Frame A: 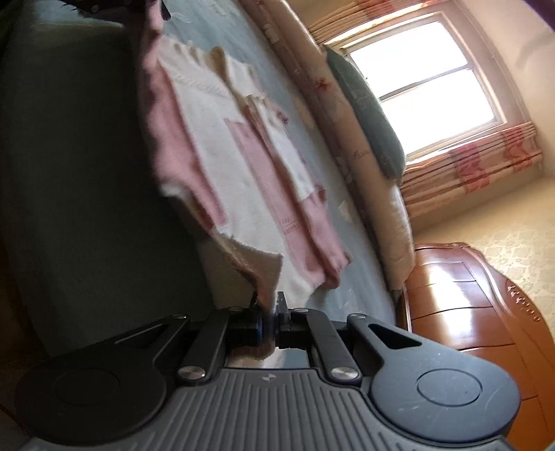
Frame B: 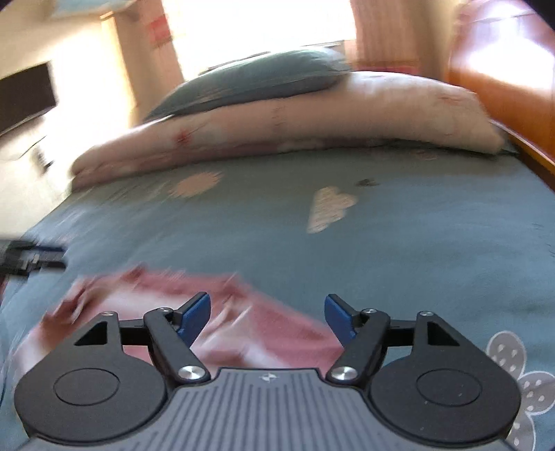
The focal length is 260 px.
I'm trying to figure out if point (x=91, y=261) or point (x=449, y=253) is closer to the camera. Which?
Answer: point (x=449, y=253)
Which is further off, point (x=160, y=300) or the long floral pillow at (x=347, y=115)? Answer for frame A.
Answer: the long floral pillow at (x=347, y=115)
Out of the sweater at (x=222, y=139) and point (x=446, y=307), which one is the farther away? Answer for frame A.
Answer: point (x=446, y=307)
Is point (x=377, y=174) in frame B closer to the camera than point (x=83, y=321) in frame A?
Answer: no
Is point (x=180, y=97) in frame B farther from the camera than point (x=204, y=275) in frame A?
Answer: yes
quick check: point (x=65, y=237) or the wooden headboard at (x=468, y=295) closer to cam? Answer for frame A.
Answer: point (x=65, y=237)
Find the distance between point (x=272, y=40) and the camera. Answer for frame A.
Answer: 0.934m
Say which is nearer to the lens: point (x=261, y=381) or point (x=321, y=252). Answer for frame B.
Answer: point (x=261, y=381)
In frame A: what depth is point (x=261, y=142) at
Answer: 0.396m
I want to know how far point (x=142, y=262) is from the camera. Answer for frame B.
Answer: 0.393m
